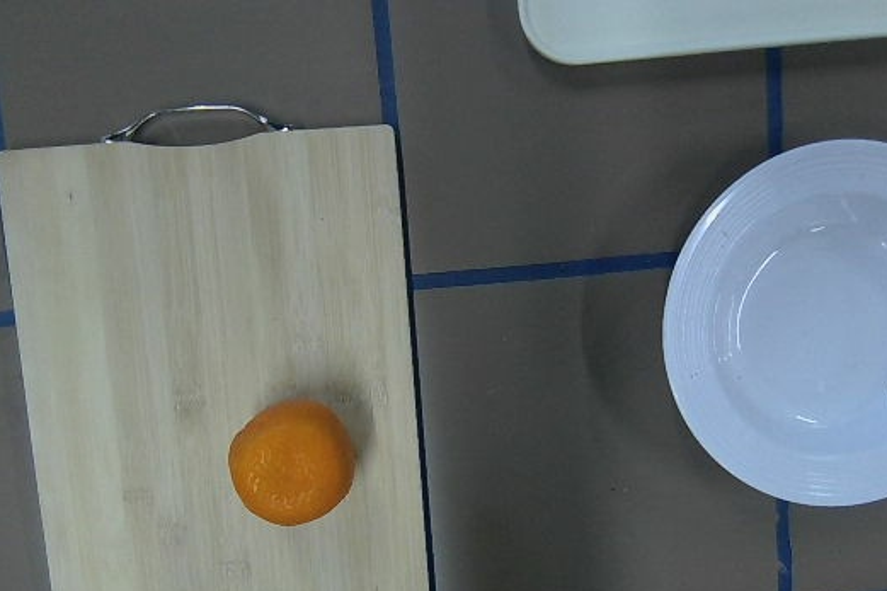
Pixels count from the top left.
### What does the orange located at (290,459) measure across in millimeters? No need to be exact.
70mm

